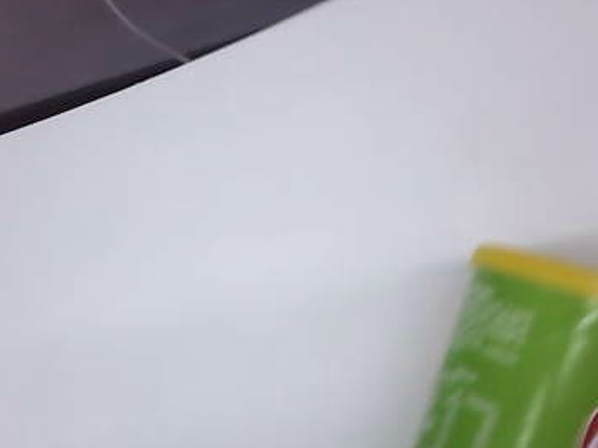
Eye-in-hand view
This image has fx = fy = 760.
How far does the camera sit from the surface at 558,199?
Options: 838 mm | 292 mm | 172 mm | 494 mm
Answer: 292 mm
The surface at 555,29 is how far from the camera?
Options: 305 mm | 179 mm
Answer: 305 mm
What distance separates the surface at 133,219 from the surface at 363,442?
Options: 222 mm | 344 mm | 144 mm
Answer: 144 mm
